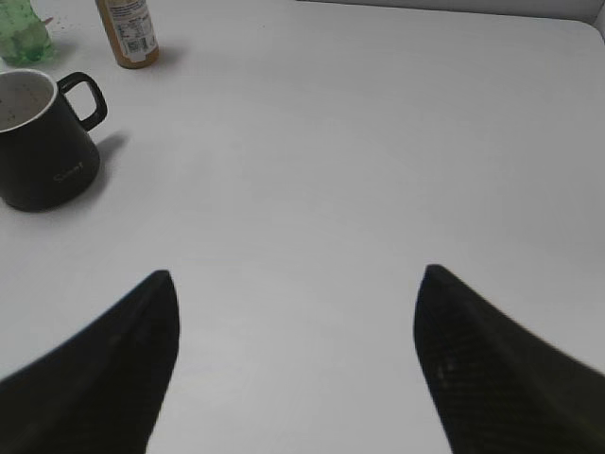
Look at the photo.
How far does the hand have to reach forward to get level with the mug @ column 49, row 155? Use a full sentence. The mug @ column 49, row 155 lies ahead of the gripper tips, along the gripper axis, by 26.1 cm.
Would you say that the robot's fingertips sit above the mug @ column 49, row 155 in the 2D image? No.
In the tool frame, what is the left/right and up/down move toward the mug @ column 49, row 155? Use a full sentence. In the tool frame, pointing the fingers straight at the mug @ column 49, row 155 calls for a shift of 19.4 cm to the left and 4.1 cm down.
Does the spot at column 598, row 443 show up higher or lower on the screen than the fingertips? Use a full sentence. The spot at column 598, row 443 is lower in the picture.
